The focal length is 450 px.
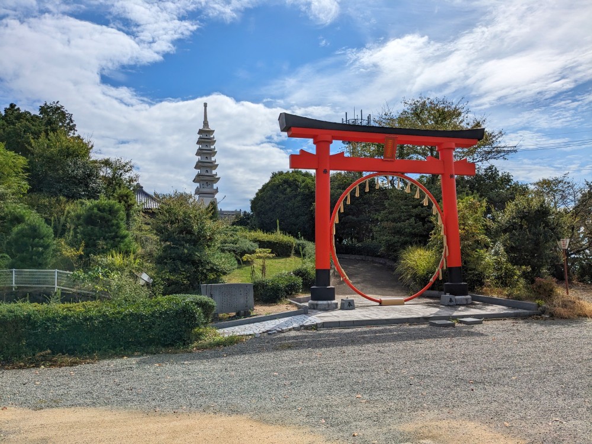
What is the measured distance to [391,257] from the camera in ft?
65.6

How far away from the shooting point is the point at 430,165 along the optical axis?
36.3 feet

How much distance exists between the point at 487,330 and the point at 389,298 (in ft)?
12.6

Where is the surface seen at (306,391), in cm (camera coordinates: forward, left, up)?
(448, -11, -170)

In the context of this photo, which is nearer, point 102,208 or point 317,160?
point 317,160

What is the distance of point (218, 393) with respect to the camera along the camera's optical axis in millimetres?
4473

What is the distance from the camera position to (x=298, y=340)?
7.22 meters

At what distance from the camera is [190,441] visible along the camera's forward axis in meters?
3.31

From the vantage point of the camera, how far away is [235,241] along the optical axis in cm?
1934

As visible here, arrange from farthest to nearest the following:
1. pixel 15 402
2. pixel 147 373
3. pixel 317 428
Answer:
1. pixel 147 373
2. pixel 15 402
3. pixel 317 428

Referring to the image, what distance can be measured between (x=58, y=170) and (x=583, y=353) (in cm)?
2197

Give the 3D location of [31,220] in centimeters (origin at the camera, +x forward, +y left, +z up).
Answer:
(1319, 782, 4)

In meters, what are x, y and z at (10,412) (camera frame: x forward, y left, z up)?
(4.05, 2.59, -1.73)

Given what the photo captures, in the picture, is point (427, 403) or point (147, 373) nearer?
point (427, 403)

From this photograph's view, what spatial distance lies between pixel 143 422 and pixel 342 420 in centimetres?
166

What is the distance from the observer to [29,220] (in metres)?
13.3

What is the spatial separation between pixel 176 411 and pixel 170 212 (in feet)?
23.7

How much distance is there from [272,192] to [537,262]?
743 inches

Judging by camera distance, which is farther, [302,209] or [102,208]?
[302,209]

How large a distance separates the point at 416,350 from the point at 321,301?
150 inches

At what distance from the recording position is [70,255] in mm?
13180

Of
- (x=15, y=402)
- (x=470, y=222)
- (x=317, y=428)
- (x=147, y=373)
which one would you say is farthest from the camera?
(x=470, y=222)

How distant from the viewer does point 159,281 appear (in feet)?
34.0
